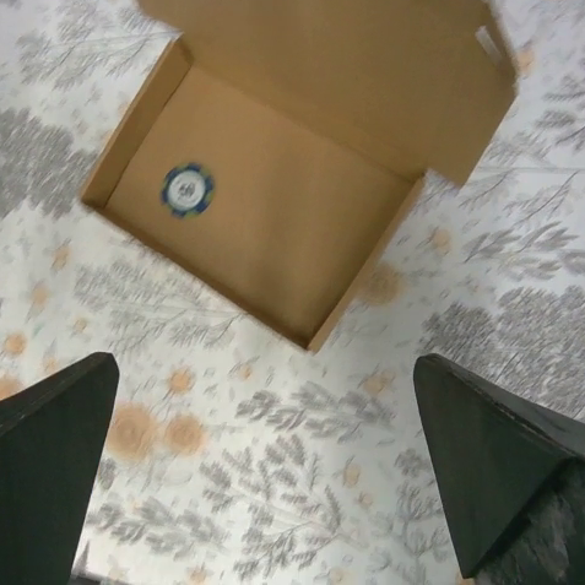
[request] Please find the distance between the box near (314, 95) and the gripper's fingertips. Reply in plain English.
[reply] Measured at the fingertips, my distance to the box is 231 mm.
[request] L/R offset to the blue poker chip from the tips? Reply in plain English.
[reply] The left/right displacement of the blue poker chip relative to the tool tip is 58 mm to the left.
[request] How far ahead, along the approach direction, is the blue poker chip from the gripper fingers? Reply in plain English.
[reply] The gripper's remaining advance to be level with the blue poker chip is 230 mm.
